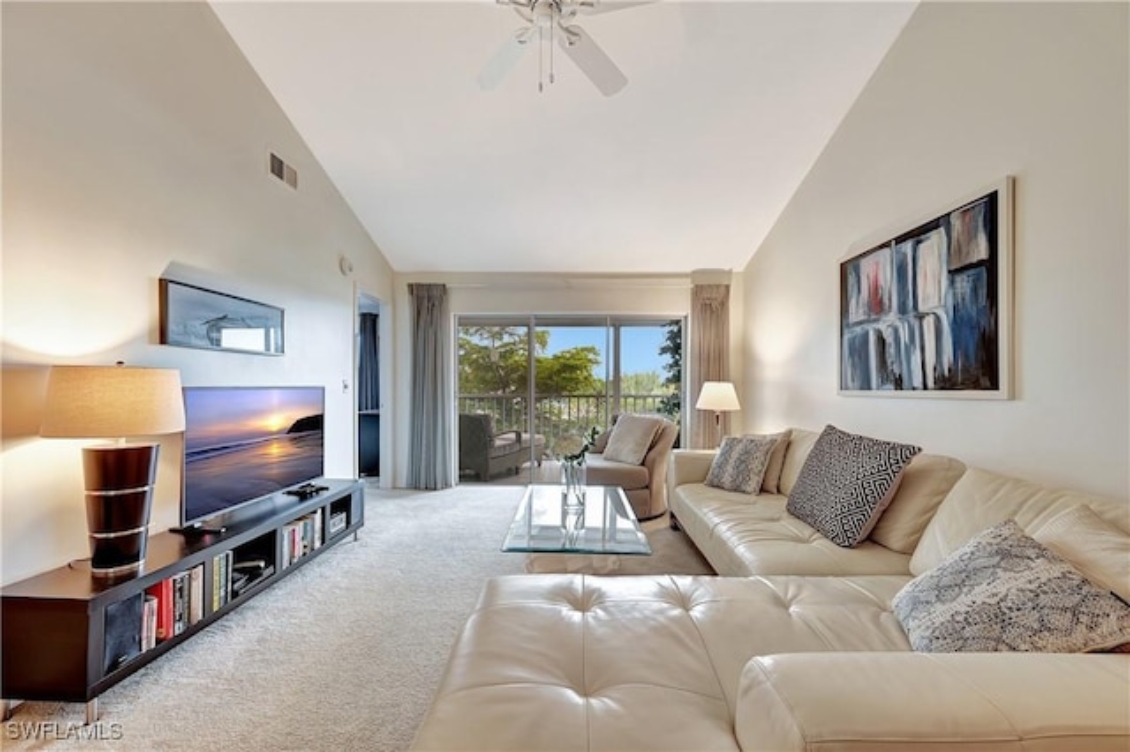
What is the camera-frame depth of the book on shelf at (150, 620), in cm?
182.3
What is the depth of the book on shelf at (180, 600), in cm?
196.4
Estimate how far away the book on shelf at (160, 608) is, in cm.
188.8
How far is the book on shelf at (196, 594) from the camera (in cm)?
204.3
